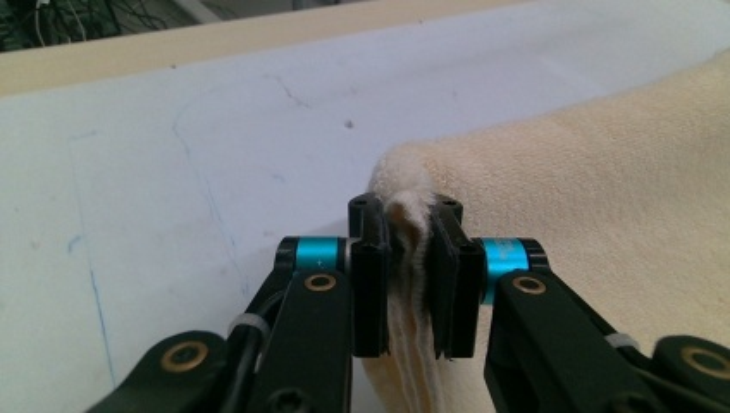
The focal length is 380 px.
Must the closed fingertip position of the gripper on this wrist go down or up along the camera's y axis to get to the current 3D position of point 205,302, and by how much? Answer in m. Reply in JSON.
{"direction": "down", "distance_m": 0.032}

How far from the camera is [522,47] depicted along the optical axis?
31.8cm

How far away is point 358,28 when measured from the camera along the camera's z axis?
305mm

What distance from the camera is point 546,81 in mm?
289

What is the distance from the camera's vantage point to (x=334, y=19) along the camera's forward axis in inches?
12.37

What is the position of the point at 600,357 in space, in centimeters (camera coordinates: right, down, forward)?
(3.4, 2.2, 5.4)

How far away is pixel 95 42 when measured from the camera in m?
0.27

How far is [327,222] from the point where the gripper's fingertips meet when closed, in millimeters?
75

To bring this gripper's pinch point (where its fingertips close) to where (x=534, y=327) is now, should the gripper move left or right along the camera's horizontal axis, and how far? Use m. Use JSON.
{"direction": "right", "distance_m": 0.018}

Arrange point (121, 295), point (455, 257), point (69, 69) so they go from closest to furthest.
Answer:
point (455, 257)
point (121, 295)
point (69, 69)

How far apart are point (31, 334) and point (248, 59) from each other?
0.646 ft

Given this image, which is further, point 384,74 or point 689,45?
point 689,45

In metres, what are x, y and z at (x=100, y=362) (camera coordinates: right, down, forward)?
(-0.096, 0.057, 0.135)

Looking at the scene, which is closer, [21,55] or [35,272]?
[35,272]

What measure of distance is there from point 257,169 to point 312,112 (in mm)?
56

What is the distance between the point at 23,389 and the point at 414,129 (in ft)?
0.70

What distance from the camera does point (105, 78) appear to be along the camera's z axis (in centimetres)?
23.2

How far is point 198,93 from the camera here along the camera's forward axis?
0.23 meters

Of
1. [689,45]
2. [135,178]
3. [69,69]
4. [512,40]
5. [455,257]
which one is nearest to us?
[455,257]

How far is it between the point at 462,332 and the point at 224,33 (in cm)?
29.1

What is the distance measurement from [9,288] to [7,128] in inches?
3.97

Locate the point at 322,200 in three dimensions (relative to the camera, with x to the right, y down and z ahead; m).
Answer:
(-0.022, -0.003, 0.191)

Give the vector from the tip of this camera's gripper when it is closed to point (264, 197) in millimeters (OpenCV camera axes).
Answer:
(-60, -12, 75)

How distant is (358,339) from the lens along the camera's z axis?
0.274 feet

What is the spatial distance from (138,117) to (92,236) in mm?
80

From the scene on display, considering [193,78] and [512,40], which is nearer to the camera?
[193,78]

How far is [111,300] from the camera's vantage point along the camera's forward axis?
5.84 inches
